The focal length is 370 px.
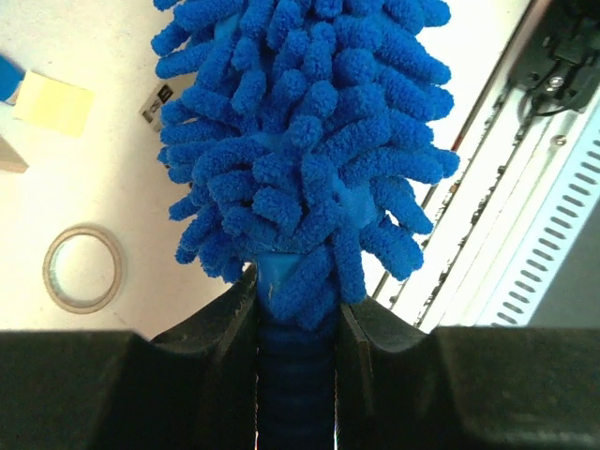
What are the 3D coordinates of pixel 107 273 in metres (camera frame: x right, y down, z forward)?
(-0.206, 0.052, 0.391)

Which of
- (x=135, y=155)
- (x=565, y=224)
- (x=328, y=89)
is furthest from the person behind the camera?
(x=135, y=155)

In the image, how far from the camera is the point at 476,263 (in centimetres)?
34.0

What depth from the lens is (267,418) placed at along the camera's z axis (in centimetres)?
10.5

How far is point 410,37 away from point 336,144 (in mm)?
39

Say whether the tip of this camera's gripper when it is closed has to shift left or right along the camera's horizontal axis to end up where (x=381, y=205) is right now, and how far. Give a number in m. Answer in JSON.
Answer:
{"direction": "right", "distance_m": 0.025}

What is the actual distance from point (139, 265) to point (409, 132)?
35.7 centimetres

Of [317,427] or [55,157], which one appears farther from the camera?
[55,157]

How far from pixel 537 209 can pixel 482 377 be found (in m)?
0.362

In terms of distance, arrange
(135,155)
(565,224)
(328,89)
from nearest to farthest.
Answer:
(328,89) < (565,224) < (135,155)

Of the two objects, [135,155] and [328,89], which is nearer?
[328,89]

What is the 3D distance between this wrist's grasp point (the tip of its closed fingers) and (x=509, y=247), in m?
0.269

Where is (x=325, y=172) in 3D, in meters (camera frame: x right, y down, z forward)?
(0.006, -0.013, 0.094)

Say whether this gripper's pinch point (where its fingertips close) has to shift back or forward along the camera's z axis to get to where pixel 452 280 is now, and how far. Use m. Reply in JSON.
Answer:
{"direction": "forward", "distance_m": 0.193}

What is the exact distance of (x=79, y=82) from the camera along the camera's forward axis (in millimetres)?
400

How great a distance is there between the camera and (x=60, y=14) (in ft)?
1.330

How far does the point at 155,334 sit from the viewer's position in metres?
0.382

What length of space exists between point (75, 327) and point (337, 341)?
0.393 meters

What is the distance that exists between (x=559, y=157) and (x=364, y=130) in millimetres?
325

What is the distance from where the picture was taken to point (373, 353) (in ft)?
0.203

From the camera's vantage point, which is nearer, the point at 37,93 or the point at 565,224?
the point at 565,224

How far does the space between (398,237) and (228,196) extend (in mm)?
50

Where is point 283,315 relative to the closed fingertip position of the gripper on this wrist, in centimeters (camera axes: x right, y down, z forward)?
(-0.3, 0.7, -4.9)

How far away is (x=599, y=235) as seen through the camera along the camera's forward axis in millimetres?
325

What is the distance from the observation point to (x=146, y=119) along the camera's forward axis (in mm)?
353

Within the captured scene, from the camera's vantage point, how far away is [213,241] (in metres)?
0.114

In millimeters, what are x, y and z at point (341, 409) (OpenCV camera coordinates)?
(11, 50, 99)
